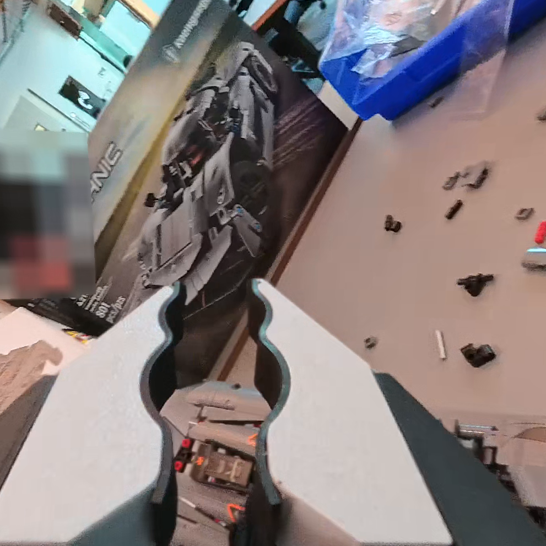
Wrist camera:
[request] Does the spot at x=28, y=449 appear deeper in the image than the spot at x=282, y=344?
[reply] nope
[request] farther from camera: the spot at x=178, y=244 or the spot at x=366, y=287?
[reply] the spot at x=178, y=244
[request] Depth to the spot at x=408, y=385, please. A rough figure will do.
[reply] approximately 32 centimetres
